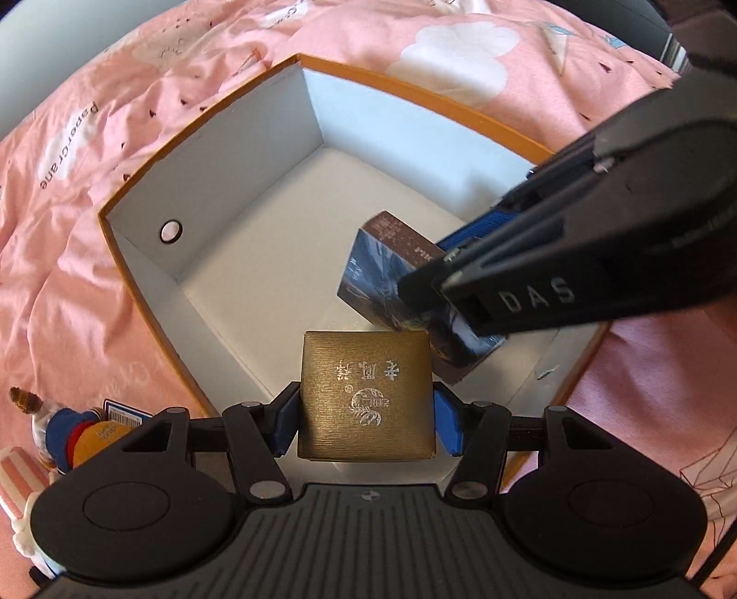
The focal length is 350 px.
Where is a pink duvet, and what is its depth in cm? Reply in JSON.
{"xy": [525, 63], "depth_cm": 20.3}
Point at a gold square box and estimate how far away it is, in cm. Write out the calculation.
Pixel: (367, 385)
Endpoints: (302, 396), (432, 396)
Span in the image = 432 - 302 = 130 px
Actual span ≈ 5.2 cm
Distance from the camera = focal length · actual span / span in the image = 350 · 5.2 / 130 = 14.0 cm
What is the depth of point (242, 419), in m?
0.090
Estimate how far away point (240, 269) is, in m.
0.286
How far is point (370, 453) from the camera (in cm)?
12.4
